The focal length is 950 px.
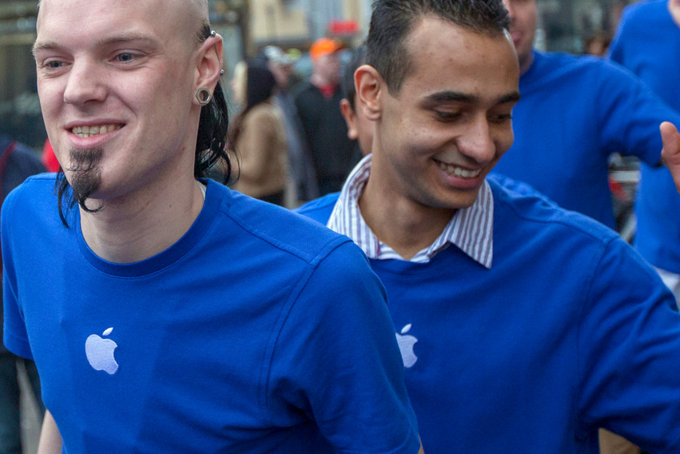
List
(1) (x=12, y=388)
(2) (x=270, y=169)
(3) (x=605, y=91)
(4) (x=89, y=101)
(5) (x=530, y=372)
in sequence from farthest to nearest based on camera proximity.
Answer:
(2) (x=270, y=169), (1) (x=12, y=388), (3) (x=605, y=91), (5) (x=530, y=372), (4) (x=89, y=101)

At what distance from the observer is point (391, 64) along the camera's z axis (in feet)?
6.62

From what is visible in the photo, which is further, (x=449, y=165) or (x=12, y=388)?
(x=12, y=388)

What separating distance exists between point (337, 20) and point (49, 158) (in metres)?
46.2

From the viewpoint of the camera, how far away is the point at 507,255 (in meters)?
1.90

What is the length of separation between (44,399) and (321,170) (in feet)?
21.8

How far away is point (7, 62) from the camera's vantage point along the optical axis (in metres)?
11.8

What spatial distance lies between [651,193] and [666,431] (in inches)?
88.8

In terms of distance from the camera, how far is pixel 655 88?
379cm

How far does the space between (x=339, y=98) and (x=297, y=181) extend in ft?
3.56

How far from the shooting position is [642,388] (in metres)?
1.76

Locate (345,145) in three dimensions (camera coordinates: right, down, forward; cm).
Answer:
(5, -71, 827)

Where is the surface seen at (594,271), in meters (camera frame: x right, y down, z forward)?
(0.50, 0.09, 1.83)

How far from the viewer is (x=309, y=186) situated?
890 centimetres

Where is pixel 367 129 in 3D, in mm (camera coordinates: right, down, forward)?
(77, -275, 2683)

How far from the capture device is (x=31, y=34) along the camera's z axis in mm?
11543

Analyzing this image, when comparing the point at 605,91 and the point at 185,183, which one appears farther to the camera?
the point at 605,91

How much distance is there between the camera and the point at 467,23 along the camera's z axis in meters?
1.90

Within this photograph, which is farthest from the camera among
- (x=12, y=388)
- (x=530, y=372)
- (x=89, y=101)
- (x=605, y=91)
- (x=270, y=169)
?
(x=270, y=169)

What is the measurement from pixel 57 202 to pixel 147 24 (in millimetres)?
483

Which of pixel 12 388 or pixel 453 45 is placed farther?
pixel 12 388

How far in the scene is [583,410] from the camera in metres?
1.86

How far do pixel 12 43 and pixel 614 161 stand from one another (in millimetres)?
7132
